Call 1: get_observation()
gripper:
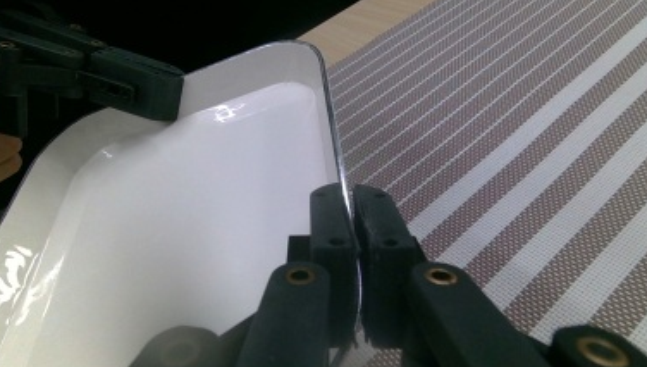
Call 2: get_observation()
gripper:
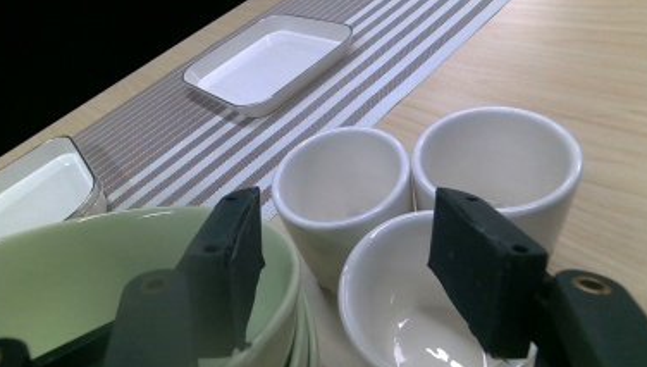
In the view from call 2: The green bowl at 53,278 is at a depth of 158 mm.
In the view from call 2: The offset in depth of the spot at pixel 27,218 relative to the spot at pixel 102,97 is -146 mm.
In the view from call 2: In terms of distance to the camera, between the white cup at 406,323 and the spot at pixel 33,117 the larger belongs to the spot at pixel 33,117.
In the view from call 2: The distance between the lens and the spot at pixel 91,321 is 165 mm.
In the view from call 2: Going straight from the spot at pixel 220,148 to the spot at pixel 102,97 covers 255 mm.
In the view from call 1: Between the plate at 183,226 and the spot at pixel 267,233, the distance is 46 mm.
